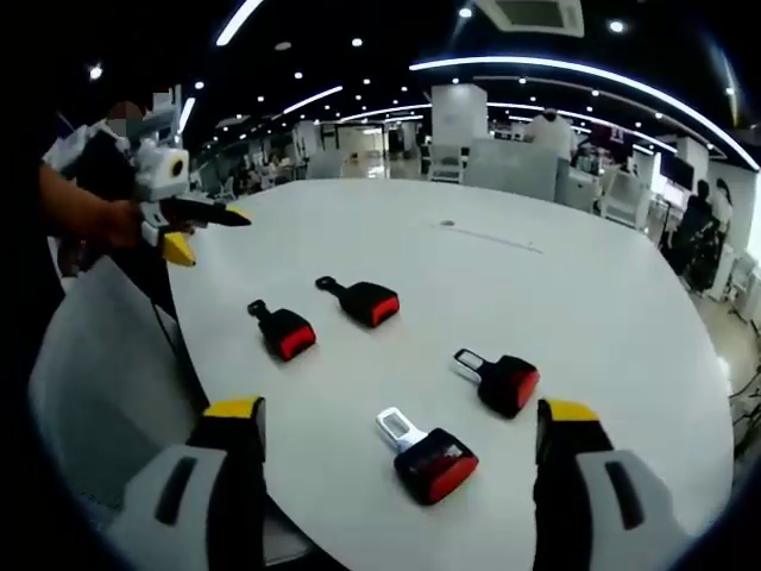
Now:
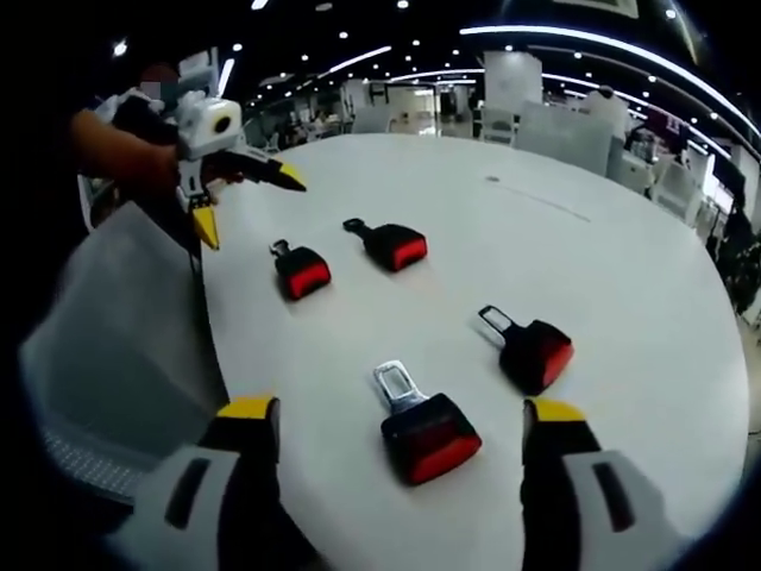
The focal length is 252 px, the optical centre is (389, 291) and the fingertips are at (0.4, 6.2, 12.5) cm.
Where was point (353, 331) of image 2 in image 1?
[347, 386]
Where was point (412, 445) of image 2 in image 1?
[423, 472]
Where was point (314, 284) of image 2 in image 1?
[302, 345]
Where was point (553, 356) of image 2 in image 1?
[523, 382]
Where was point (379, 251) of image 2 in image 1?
[356, 309]
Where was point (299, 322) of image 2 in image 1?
[294, 382]
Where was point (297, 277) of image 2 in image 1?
[286, 340]
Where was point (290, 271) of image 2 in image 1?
[278, 334]
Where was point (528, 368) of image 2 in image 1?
[503, 396]
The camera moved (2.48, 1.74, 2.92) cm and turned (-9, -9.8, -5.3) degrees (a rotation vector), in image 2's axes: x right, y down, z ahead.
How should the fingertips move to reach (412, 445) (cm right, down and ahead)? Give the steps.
Same point in image 1: (423, 472)
Lens distortion: large, but it mostly cancels out here
With the camera's turn undone = (423, 472) rotated by (9, 9.8, 5.3) degrees = (449, 426)
Parallax in x = 449 - 412 = 37 px
Pixels from centre = 449 - 389 = 60 px
Depth = (focal length × move right - pixels from centre × move ahead) / parallax = (252 × 2.48 - 60 × 2.92) / 37 = (624.96 - 175.2) / 37 = 449.76 / 37 = 12.2 cm
Right of the camera ≈ 1.3 cm
Down from the camera ≈ 8.6 cm
From the fingertips = (right, down, depth) - fingertips = (1.3, 8.6, 12.2) - (0.4, 6.2, 12.5) = (0.9, 2.4, -0.3) cm
Would the fingertips close on that exact spot? no
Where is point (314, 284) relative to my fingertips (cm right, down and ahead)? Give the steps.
Same point in image 1: (302, 345)
Lens distortion: too large to triangulate
Depth ≈ 25.7 cm
Right of the camera ≈ -7.9 cm
Down from the camera ≈ -0.7 cm
From the fingertips = (right, down, depth) - fingertips = (-7.9, -0.7, 25.7) - (0.4, 6.2, 12.5) = (-8.3, -6.9, 13.2) cm
Would the fingertips close on that exact spot? no
